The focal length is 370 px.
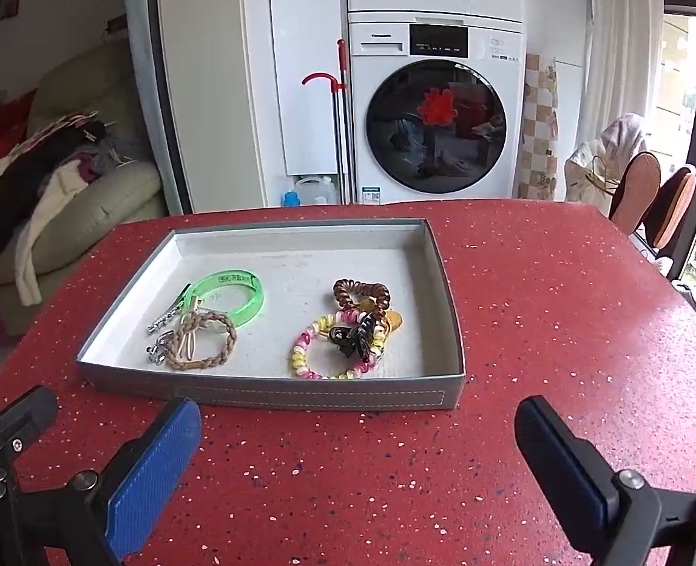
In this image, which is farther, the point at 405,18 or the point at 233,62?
the point at 405,18

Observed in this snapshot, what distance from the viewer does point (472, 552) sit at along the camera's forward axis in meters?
0.154

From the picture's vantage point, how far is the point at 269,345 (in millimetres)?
290

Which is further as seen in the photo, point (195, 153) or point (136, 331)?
point (195, 153)

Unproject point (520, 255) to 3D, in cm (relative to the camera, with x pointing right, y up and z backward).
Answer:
(19.2, 3.2, -38.5)

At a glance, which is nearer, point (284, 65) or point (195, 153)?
point (195, 153)

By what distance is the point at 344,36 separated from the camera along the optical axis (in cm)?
105.5

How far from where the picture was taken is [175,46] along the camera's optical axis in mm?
830

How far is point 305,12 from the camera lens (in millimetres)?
1014

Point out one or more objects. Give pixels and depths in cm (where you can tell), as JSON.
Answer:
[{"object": "grey tray", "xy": [270, 396], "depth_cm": 23.0}, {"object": "black clip", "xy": [355, 338], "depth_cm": 25.8}, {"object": "brown coil hair tie", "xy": [372, 290]}, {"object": "green bangle", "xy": [236, 289]}, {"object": "braided tan bracelet", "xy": [203, 344]}]

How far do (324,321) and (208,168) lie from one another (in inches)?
37.57

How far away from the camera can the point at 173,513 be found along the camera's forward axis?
17.7 cm

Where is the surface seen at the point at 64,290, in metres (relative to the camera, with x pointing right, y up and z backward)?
(-0.373, -0.007, -0.387)

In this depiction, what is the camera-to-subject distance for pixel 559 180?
131.9cm

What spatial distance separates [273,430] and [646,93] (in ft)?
4.173

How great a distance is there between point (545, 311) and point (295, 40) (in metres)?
1.208

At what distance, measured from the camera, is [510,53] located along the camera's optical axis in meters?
1.000

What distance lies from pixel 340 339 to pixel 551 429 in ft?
0.626
